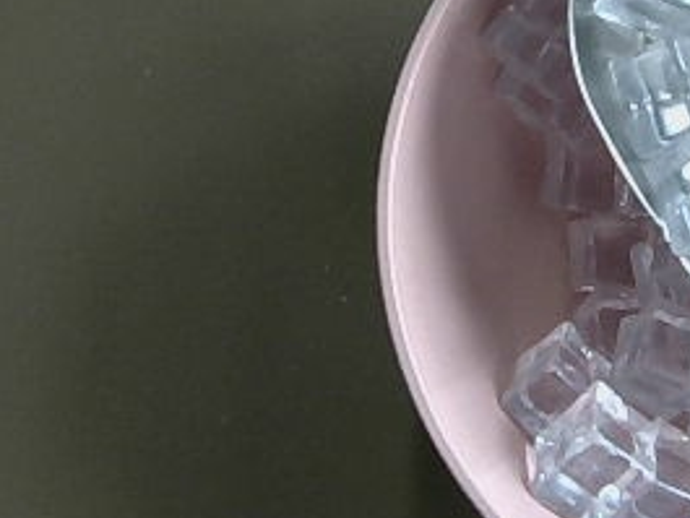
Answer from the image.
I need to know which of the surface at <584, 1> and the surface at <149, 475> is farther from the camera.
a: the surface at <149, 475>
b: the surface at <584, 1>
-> a
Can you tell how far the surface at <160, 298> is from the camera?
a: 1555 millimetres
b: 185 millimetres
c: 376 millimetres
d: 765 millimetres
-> c
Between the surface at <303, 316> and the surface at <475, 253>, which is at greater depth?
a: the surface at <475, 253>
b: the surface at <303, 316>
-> b
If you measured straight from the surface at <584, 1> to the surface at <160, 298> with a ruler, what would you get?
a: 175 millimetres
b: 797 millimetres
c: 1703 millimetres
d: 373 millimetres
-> a
